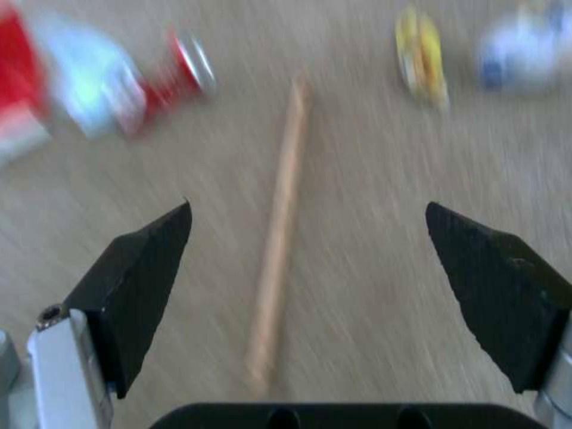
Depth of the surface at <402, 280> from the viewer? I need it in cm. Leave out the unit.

27.5

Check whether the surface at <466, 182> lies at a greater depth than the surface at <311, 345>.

yes

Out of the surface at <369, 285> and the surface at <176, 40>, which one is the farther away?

surface at <176, 40>

